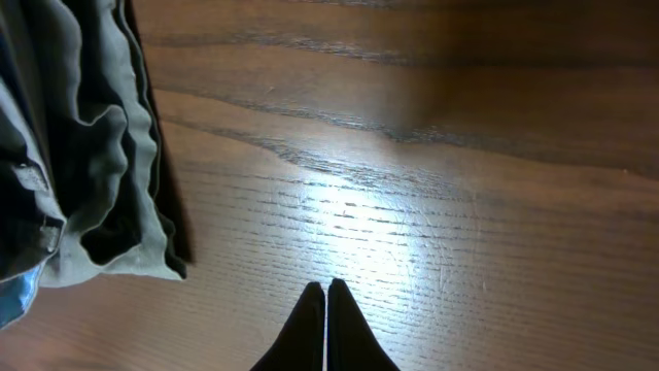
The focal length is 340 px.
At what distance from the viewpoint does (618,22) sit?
0.297 ft

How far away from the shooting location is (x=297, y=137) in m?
0.132

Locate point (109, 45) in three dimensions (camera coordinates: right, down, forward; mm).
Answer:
(-89, -57, 136)

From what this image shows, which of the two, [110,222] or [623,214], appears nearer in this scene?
[623,214]

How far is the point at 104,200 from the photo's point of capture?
6.27 inches

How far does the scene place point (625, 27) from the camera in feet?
0.297

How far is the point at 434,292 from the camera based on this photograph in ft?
0.473

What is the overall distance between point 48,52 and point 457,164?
0.554 feet

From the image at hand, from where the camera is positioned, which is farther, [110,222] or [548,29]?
[110,222]

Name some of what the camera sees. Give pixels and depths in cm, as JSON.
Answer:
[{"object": "table", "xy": [360, 221], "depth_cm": 14.0}]

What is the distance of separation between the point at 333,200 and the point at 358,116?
3.7cm

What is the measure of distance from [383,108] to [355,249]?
6.3cm

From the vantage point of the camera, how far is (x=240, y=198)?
0.152m

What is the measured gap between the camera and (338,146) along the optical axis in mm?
129

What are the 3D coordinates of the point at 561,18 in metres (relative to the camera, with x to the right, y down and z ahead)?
(0.067, -0.047, 0.094)

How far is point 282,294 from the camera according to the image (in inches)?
6.72

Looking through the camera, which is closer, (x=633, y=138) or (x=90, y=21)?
(x=633, y=138)

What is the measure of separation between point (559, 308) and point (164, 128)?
181mm
